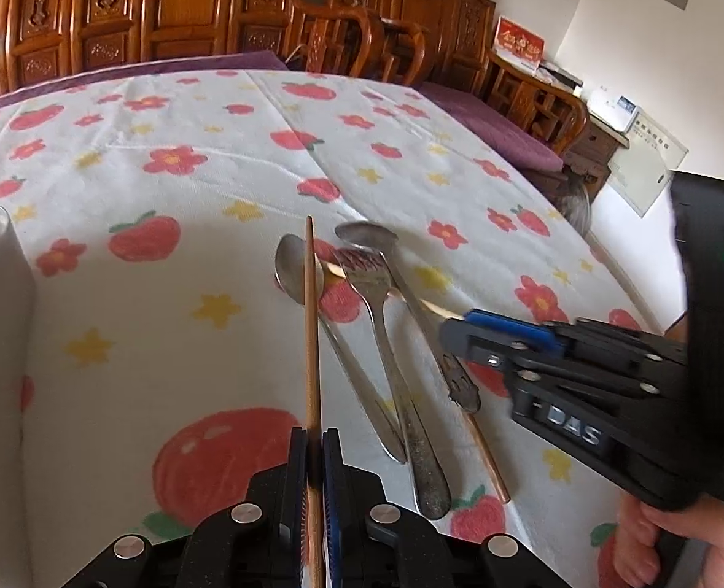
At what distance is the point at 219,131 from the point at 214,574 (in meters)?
0.379

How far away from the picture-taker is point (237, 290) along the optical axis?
0.680 feet

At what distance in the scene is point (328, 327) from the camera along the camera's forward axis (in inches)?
8.19

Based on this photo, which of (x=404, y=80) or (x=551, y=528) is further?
(x=404, y=80)

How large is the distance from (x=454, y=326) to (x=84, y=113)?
1.523ft

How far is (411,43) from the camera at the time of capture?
73.5cm

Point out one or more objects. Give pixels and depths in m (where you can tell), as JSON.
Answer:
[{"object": "brown chopstick", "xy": [310, 320]}, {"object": "metal tray", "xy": [3, 307], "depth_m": 0.116}]

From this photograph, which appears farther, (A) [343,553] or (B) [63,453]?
(B) [63,453]

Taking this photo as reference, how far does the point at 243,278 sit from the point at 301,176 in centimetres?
13.4

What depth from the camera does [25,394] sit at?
0.125 meters

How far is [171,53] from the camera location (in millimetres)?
867

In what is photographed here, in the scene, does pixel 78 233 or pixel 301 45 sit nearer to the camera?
pixel 78 233

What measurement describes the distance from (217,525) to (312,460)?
0.152ft

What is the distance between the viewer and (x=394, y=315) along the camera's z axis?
0.750ft

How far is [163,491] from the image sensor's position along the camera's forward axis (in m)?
0.124

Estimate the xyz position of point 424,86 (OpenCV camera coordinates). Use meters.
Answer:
(0.225, -0.704, 1.128)

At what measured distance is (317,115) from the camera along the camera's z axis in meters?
0.423

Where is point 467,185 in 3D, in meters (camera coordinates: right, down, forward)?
(0.119, -0.122, 0.399)
